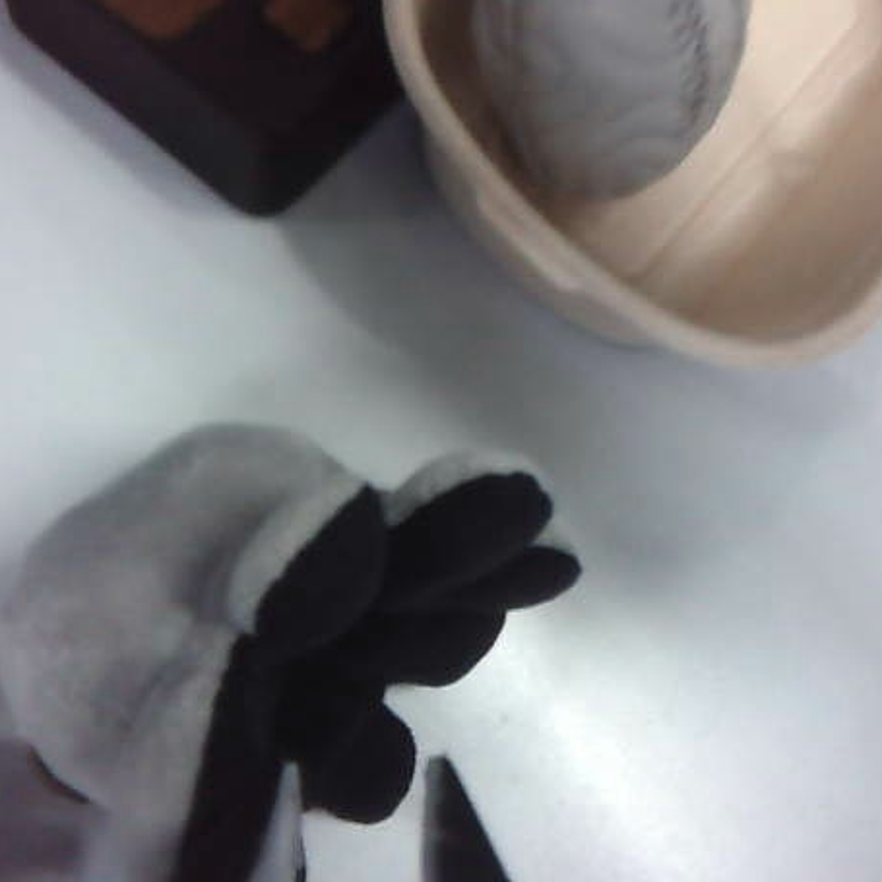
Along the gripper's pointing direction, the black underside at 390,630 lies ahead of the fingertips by 3.5 cm.
